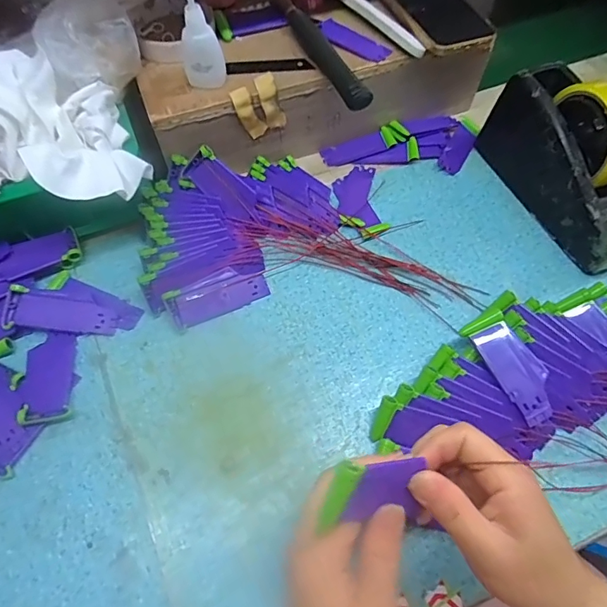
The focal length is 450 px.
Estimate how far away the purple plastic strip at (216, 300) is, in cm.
40.3
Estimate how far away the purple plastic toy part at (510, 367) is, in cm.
35.5
